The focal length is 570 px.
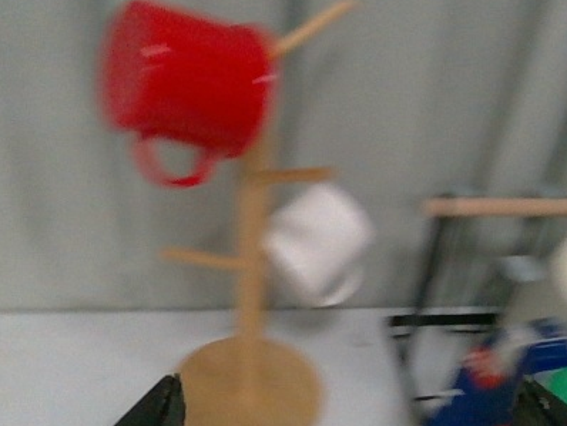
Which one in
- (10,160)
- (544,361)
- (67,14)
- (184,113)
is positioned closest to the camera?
(544,361)

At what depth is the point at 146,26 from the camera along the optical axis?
276mm

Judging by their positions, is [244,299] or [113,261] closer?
[244,299]

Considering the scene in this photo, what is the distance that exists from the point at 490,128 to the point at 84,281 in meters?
0.366

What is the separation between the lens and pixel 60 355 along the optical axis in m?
0.501

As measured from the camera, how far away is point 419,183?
0.470 m

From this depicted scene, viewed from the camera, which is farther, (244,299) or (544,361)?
(244,299)

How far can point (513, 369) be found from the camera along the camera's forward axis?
0.859 feet

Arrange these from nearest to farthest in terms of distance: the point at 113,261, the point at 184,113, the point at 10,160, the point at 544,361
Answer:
1. the point at 544,361
2. the point at 184,113
3. the point at 10,160
4. the point at 113,261

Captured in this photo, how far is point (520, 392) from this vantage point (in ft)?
0.313

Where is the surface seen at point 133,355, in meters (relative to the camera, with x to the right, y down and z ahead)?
(-0.136, 0.129, 0.507)

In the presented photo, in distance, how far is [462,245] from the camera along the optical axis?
49.5cm

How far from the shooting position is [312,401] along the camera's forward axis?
1.499ft

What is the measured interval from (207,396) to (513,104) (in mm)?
334

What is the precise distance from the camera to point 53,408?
44.9 cm

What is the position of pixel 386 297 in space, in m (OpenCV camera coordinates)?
(0.097, 0.079, 0.531)

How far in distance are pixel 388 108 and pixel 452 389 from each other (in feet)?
0.689

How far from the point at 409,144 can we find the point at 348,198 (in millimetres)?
64

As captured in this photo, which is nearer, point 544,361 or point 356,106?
point 544,361

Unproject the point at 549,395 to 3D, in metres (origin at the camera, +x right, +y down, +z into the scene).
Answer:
(0.043, 0.030, 0.090)

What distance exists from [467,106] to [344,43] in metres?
0.121

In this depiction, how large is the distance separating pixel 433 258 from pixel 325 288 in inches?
4.28

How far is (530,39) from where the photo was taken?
1.390 ft
